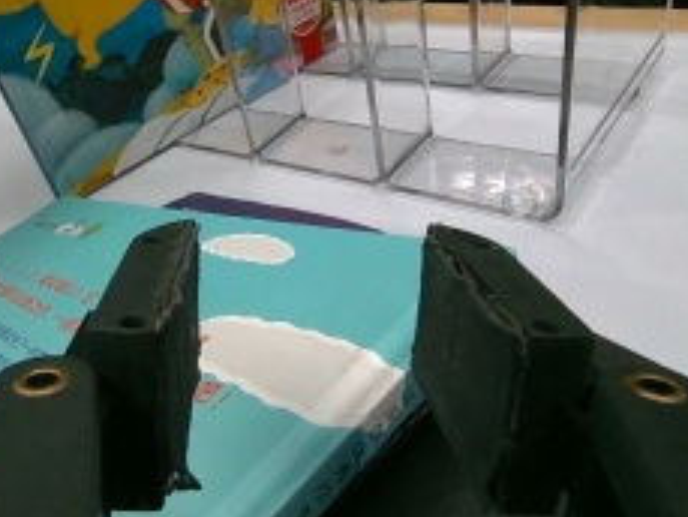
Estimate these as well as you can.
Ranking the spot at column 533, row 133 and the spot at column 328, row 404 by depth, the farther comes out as the spot at column 533, row 133.
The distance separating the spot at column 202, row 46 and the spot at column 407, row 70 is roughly 14 centimeters.
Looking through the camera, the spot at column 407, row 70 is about 30 centimeters away.
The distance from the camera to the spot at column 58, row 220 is 29 centimeters.
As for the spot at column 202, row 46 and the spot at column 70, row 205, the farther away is the spot at column 202, row 46.
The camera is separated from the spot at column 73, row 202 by 30 centimeters.
